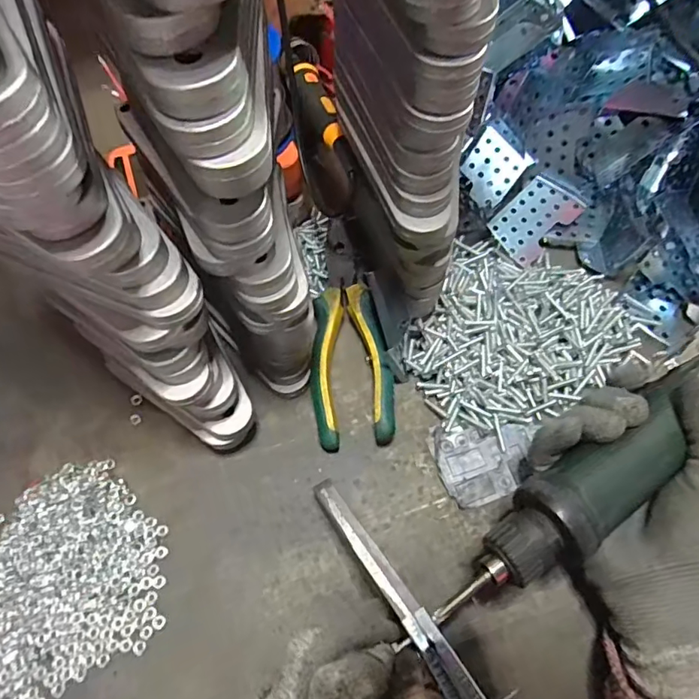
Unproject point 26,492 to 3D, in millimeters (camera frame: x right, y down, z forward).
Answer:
(-199, 88, 311)

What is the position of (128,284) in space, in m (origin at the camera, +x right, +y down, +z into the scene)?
(-0.090, -0.026, 0.204)

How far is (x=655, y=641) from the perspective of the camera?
236 mm

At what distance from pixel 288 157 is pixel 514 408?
22.9 cm

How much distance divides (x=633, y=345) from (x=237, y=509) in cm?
28.3

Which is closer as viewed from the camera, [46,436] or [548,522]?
[548,522]

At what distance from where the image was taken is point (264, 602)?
285 millimetres

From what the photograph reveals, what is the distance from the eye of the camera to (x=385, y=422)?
1.034ft

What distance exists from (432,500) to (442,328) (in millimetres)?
113

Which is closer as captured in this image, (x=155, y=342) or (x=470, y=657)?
(x=155, y=342)

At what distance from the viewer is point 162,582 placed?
0.951 ft

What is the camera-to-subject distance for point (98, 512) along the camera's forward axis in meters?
0.30

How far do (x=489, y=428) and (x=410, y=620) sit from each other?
13.9 centimetres

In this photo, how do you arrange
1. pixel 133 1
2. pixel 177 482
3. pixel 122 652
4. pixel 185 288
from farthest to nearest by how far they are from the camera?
pixel 177 482 > pixel 122 652 > pixel 185 288 > pixel 133 1

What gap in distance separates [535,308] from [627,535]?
0.500ft

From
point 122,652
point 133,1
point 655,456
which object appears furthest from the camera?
point 122,652

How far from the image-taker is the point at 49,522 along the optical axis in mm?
299

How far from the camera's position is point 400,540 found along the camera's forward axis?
0.30m

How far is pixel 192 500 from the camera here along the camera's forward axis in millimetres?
312

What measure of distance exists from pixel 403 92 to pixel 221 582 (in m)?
0.27

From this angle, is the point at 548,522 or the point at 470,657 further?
the point at 470,657

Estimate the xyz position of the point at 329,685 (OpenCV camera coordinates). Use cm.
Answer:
(-0.7, 11.8, 17.7)

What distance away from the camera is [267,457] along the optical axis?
324mm
